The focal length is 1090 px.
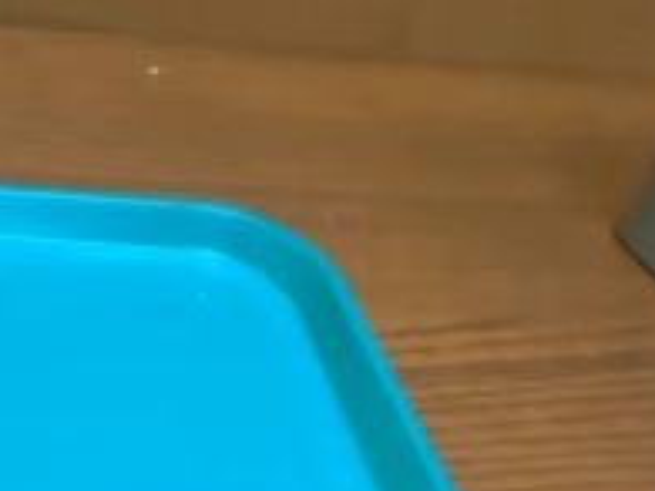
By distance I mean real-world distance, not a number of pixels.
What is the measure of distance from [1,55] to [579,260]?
29.8 cm

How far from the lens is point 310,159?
21.55 inches

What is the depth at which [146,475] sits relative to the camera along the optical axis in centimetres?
33.6

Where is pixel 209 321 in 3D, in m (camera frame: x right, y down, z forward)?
(-0.044, 0.028, 0.411)

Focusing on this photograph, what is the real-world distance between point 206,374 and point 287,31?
31.5cm

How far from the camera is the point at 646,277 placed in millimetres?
543

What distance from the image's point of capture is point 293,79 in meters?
0.625

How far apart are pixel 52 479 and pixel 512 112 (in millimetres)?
419

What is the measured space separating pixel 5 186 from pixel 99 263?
6.5cm

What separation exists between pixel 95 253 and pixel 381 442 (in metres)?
0.130

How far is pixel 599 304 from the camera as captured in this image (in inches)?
20.10

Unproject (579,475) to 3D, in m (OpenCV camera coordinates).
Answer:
(0.082, 0.078, 0.408)

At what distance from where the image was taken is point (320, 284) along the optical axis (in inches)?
16.96

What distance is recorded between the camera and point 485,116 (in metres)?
0.654

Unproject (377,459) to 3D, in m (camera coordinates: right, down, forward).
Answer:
(0.014, 0.069, 0.373)

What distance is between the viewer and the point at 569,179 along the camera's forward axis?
609 millimetres

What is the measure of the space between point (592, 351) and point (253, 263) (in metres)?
0.141

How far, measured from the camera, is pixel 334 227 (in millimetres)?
500
